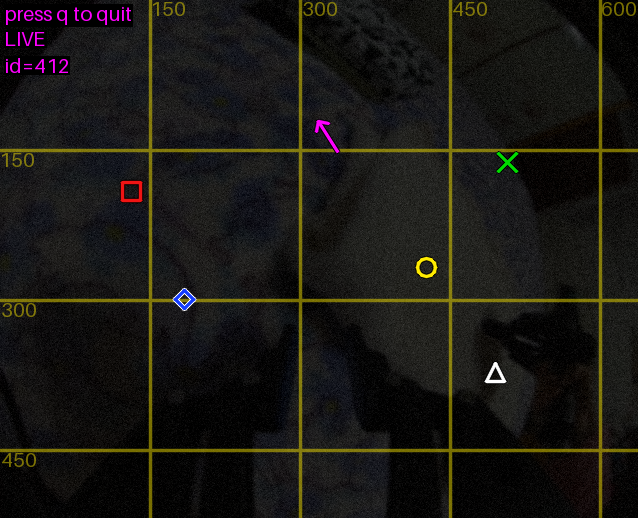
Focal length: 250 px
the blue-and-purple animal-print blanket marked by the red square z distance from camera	11.1 cm
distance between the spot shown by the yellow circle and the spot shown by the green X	120.3 cm
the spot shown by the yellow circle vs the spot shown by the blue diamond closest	The spot shown by the blue diamond
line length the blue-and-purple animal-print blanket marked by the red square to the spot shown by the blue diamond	7.6 cm
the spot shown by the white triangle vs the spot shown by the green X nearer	The spot shown by the white triangle
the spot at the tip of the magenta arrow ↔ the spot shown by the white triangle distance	45.1 cm
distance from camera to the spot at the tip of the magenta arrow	21.0 cm
